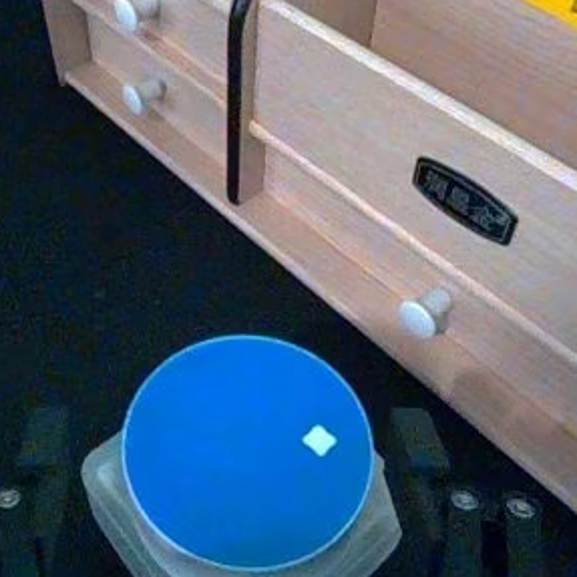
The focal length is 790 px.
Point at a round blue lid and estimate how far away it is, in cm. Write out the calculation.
Location: (248, 453)
Endpoints: (123, 454), (372, 454)
Span in the image = 372 - 123 = 249 px
Actual span ≈ 5.2 cm
Depth = focal length × actual span / span in the image = 790 × 5.2 / 249 = 16.5 cm
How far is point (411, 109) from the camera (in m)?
0.200
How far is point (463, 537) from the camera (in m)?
0.128
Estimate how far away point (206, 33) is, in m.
0.260
